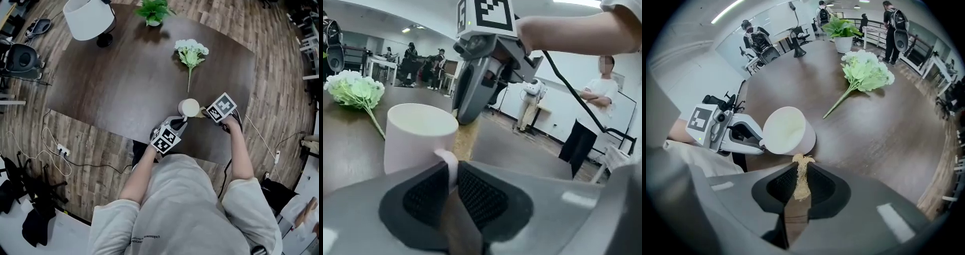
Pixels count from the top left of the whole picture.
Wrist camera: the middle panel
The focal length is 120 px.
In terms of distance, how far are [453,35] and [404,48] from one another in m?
1.990

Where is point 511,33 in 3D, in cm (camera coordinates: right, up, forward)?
(4.2, 11.2, 12.1)

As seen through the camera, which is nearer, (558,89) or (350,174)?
(350,174)

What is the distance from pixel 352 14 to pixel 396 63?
8.572 ft

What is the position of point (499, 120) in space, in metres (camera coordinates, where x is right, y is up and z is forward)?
(0.452, 0.197, 3.329)

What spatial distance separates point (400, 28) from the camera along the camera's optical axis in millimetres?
2676

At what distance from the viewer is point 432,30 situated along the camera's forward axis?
2710mm

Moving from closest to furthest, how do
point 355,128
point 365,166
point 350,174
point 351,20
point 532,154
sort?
point 350,174 → point 365,166 → point 355,128 → point 532,154 → point 351,20

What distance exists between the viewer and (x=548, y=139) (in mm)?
3227

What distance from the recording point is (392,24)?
2382 millimetres

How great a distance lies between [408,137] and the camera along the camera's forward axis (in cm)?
9.7

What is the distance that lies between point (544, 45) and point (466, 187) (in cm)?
22.6

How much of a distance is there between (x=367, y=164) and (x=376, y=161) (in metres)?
0.015

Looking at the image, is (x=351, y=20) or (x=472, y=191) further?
(x=351, y=20)

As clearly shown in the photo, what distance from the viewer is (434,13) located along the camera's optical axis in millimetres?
2364

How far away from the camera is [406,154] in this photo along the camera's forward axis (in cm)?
10.1

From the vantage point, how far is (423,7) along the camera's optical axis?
2.020 metres

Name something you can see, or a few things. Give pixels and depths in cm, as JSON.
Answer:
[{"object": "handle", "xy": [449, 158], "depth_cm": 10.9}]
